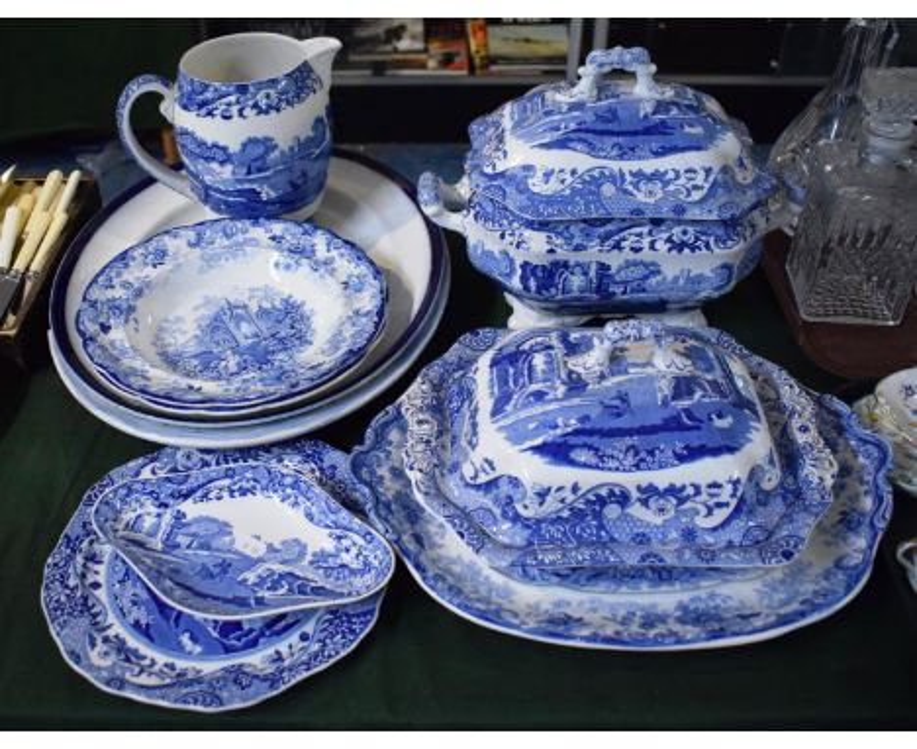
The tureen lid at (620,412) and the blue and white lidded tureen at (616,451) are 3.0 cm apart.
From the viewpoint of this photo, the glass decanter at (829,108) is 145.1 cm away.
Along the camera's viewing axis, the blue and white serving platter at (645,597) is 104.8 cm out.
Of the blue and white lidded tureen at (616,451) and pixel (482,208), the camera is farther from pixel (482,208).
The extra depth of pixel (34,367) over the tureen lid at (620,412) is 25.7 cm.
The distance between the lens and pixel (516,167) is 118.4 cm.
